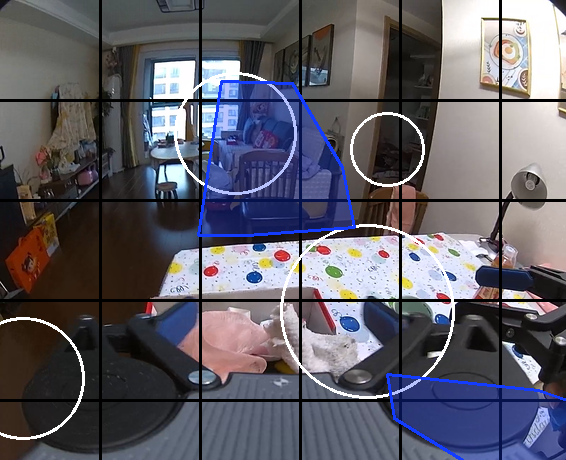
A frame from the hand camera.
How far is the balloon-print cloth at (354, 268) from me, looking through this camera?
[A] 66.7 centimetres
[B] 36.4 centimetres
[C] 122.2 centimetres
A
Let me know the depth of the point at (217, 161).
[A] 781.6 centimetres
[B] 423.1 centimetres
B
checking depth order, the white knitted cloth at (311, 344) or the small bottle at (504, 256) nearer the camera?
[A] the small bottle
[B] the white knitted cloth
B
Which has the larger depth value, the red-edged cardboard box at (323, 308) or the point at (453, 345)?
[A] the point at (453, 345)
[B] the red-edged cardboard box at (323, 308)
B
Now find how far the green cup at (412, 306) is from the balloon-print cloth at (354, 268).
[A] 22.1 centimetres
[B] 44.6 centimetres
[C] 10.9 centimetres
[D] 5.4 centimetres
A
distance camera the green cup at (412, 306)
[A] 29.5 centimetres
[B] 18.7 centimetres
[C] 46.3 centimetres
C
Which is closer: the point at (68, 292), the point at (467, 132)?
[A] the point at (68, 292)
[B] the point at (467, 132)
B
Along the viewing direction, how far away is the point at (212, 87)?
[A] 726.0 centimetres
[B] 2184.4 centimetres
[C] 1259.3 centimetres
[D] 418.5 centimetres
D
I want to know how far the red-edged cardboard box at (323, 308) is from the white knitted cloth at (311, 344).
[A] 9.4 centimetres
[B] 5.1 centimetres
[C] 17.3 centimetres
A
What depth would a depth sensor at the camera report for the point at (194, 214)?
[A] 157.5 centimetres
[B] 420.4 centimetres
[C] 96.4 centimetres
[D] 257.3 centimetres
D
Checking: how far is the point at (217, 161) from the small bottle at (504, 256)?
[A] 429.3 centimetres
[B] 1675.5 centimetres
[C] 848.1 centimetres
A
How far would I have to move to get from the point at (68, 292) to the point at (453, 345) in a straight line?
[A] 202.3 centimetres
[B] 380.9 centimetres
A
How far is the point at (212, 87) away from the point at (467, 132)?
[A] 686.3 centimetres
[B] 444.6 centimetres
B
